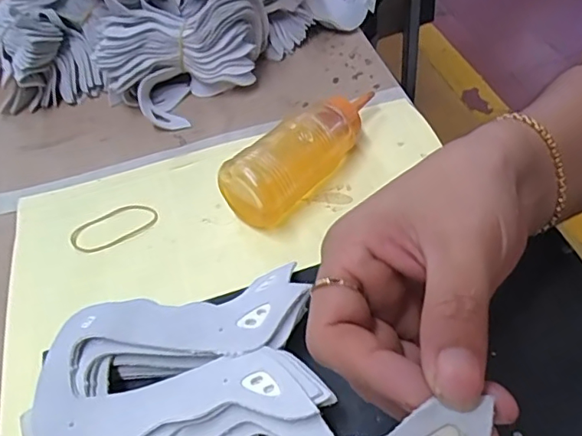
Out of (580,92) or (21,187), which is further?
(21,187)

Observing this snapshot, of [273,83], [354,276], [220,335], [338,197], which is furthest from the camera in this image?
[273,83]

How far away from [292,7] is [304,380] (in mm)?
361

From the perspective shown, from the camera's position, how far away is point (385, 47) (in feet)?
4.223

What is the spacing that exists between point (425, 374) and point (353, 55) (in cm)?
39.0

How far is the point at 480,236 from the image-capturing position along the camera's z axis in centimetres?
17.7

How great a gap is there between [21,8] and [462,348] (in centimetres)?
47.7

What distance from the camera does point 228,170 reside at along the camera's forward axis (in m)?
0.359

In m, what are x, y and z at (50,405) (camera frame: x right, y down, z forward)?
(-0.109, 0.085, 0.256)

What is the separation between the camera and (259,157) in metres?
0.359

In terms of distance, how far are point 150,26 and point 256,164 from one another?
0.580ft

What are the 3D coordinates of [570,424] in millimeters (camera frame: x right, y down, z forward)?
(132, 97, 251)

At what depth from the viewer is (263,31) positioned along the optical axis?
0.478 metres

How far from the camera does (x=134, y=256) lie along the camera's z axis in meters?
0.372

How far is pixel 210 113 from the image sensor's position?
0.465m

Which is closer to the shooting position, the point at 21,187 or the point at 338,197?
the point at 338,197

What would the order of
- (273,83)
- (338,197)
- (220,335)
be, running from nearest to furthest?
(220,335) < (338,197) < (273,83)

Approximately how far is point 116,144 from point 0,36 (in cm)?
16.0

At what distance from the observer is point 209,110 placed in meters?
0.469

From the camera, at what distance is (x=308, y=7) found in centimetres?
50.2

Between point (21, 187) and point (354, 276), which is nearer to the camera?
point (354, 276)

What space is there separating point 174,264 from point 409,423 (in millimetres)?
246

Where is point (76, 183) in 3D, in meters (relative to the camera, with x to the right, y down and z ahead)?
(-0.164, -0.027, 0.429)
